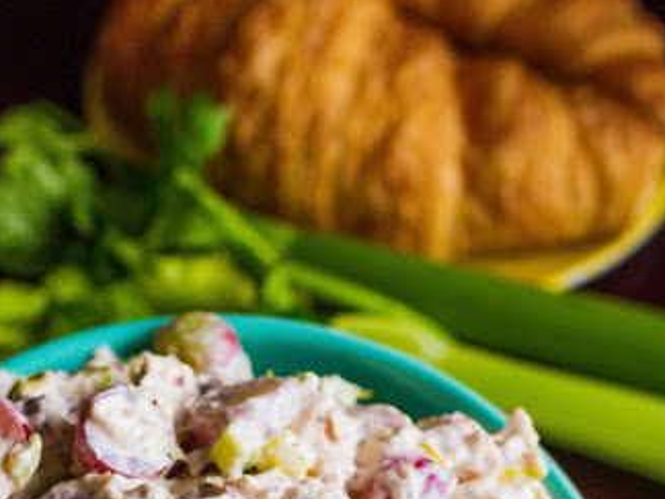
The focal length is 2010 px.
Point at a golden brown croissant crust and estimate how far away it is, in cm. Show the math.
Pixel: (376, 111)
Opposite edges: (105, 21), (643, 202)
Apparent size = √((643 - 105)² + (202 - 21)²) = 568 px
True size ≈ 16.2 cm
Depth = focal length × true size / apparent size = 2010 × 16.2 / 568 = 57.3 cm
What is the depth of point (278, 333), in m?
0.425
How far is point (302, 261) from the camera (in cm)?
57.5
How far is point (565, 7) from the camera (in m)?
0.585
